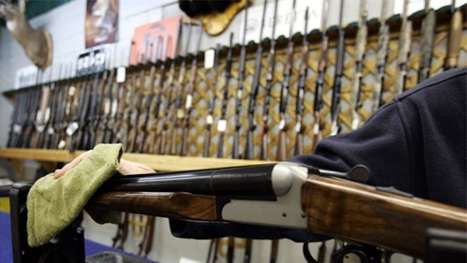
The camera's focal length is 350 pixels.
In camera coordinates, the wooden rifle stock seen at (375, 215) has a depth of 0.47 meters.
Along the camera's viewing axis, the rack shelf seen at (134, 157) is 2.33 meters out.
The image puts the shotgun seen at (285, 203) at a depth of 0.53 meters.
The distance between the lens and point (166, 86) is 2.47 meters.
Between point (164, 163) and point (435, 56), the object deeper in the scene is point (164, 163).
